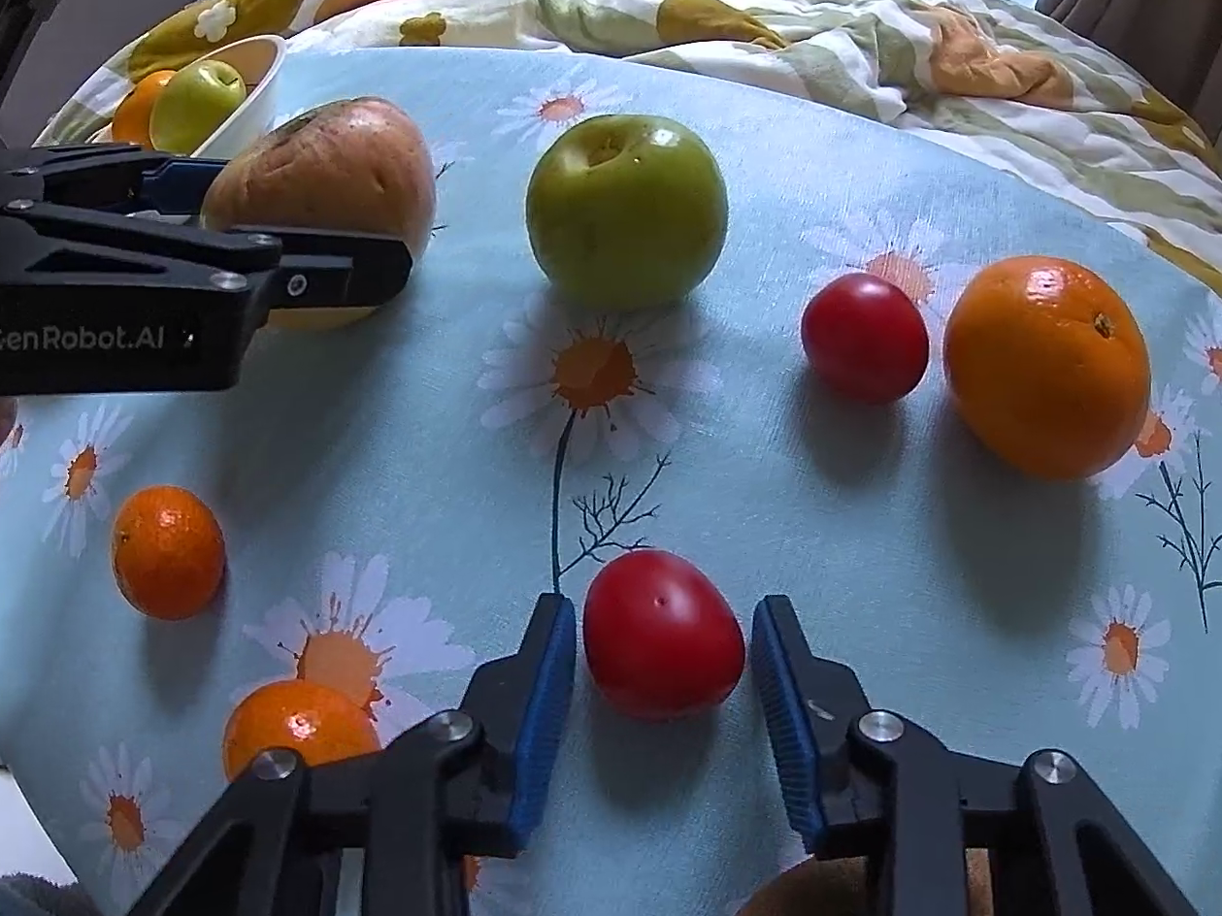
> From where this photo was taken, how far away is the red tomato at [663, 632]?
roughly 10.4 centimetres
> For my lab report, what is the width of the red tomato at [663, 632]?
roughly 2.9 centimetres
